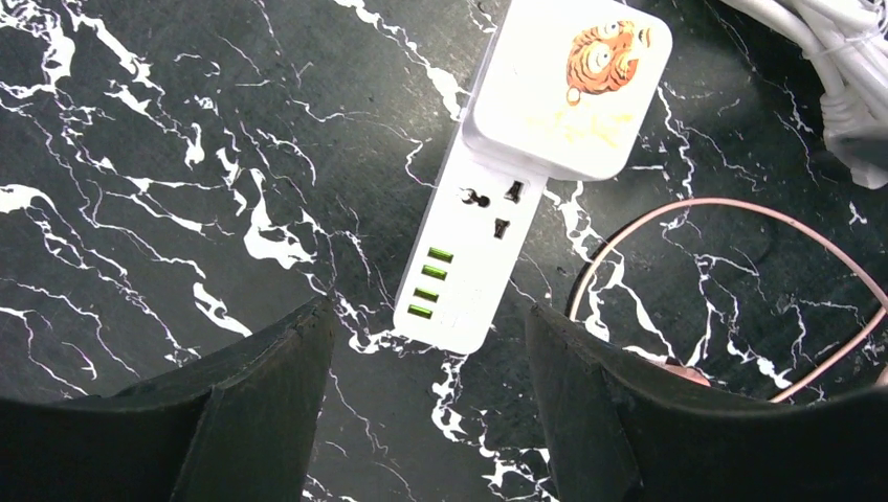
distance from fingertips to the power strip at (x=578, y=51) (cm)? Just the number.
9.8
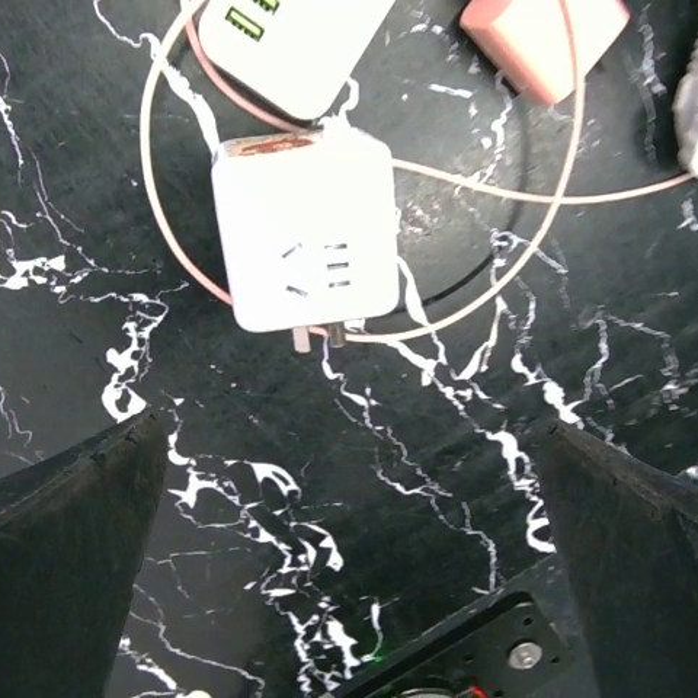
distance from fingertips to the white cube adapter at (x=304, y=197) (cm)? Just the number.
8.2
